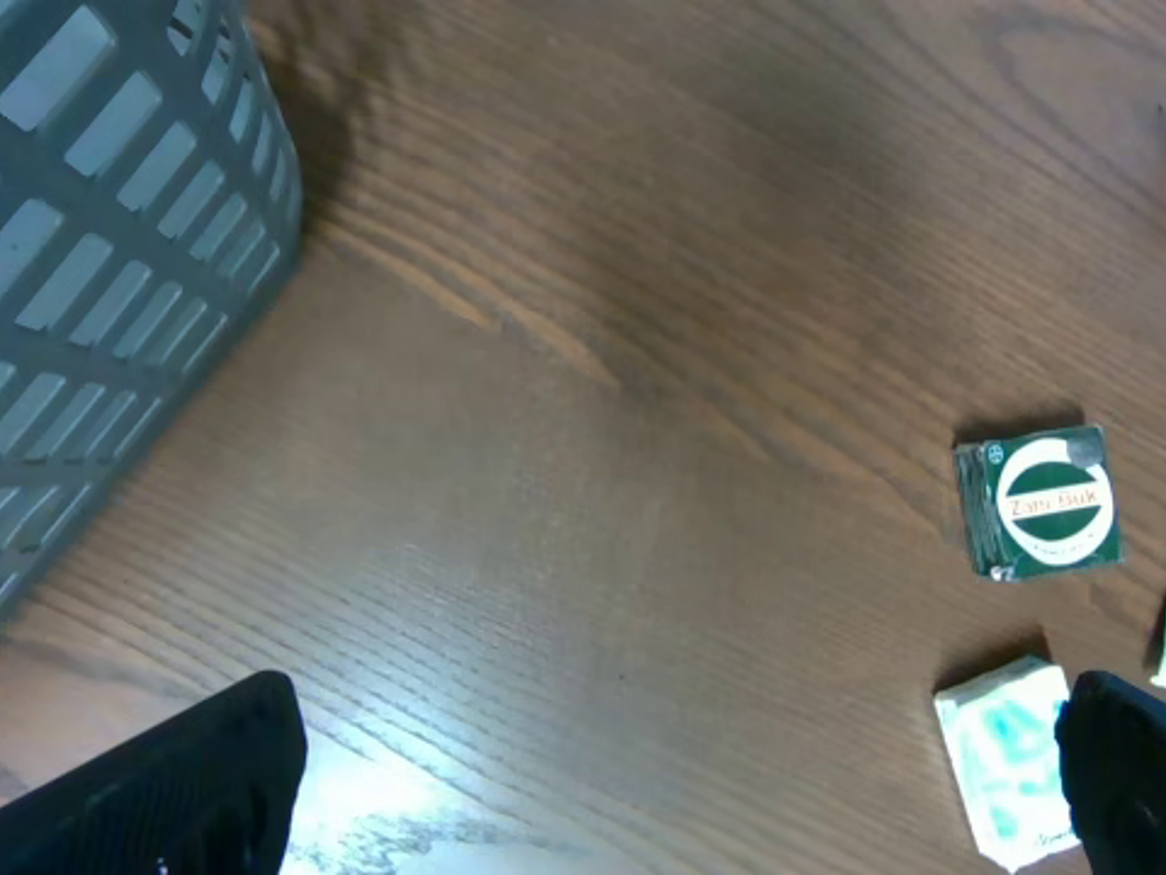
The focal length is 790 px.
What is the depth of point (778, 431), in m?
0.356
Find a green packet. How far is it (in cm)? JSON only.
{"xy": [1038, 497], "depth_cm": 34.4}
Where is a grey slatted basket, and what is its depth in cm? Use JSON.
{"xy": [98, 168], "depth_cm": 18.2}
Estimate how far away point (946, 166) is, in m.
0.384
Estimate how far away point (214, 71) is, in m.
0.205
